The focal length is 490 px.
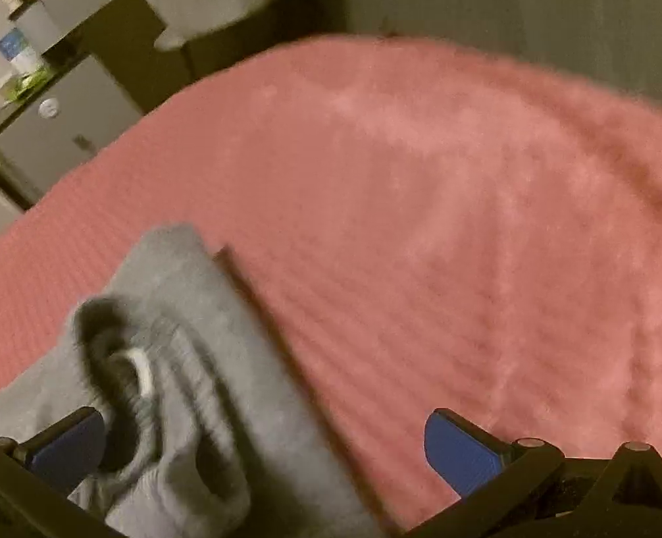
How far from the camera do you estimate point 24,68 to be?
1.29m

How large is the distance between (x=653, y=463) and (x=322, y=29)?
72.77 inches

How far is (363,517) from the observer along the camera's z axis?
18.9 cm

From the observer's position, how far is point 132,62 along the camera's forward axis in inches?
51.20

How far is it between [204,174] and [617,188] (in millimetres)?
328

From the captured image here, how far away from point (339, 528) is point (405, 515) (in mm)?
29

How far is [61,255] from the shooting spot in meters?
0.45

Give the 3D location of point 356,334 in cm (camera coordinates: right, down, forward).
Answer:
(1.4, 3.4, 25.5)

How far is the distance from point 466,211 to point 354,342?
10.2cm

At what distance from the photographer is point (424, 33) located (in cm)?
130.7

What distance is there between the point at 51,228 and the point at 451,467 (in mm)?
528

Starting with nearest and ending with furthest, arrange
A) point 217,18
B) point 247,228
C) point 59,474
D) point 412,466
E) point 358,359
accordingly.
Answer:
point 59,474 → point 412,466 → point 358,359 → point 247,228 → point 217,18

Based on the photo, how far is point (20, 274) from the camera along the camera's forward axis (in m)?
0.47

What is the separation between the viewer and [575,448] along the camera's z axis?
0.18 m

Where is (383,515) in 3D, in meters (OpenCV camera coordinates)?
(0.025, 0.103, 0.190)

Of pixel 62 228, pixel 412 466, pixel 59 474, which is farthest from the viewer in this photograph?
pixel 62 228

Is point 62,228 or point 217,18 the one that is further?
point 217,18

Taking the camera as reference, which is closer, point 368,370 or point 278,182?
point 368,370

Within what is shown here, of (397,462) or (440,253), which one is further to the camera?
(440,253)

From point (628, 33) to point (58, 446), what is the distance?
106.4cm

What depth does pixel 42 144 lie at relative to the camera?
121.7cm

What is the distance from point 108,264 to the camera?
396mm

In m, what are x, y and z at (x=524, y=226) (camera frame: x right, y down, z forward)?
(0.108, -0.025, 0.258)
